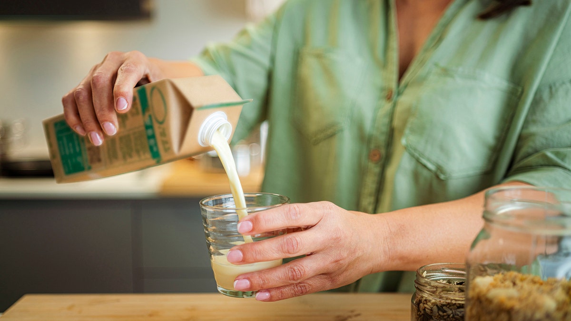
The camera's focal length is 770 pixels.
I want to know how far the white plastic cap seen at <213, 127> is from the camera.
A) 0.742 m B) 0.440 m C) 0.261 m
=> A
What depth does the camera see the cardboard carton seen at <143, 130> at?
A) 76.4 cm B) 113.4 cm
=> A
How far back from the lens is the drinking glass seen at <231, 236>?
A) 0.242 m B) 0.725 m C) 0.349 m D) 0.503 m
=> B
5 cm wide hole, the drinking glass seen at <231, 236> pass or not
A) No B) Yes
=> A
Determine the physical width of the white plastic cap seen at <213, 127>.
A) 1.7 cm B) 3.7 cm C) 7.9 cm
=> B
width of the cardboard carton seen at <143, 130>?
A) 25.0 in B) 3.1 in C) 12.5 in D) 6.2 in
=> B
